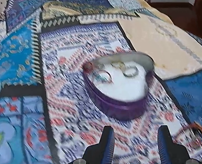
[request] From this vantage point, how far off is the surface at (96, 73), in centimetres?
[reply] 23.8 cm
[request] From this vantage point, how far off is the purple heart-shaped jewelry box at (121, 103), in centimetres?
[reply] 18.7 cm
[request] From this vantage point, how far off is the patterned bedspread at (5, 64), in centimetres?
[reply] 26.1 cm
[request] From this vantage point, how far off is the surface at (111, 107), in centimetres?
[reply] 19.7 cm
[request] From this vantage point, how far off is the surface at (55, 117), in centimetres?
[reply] 18.9 cm
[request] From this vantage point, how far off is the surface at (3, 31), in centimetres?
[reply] 43.4 cm
